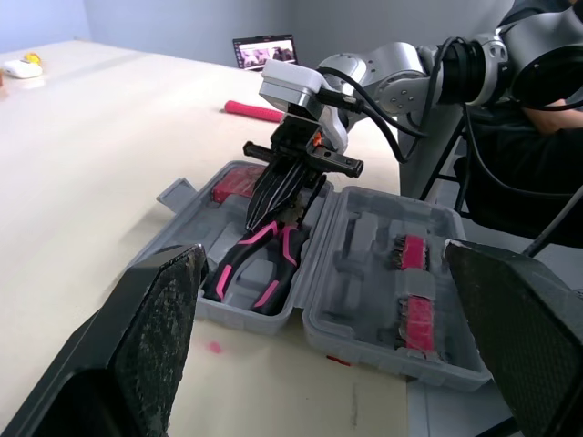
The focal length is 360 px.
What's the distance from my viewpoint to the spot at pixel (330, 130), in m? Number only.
0.300
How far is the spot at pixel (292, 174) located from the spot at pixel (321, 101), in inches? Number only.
2.5
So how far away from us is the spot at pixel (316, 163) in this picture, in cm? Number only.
30.1
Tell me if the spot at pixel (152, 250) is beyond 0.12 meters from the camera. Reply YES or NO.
YES
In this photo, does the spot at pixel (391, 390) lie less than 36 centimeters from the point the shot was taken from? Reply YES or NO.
YES
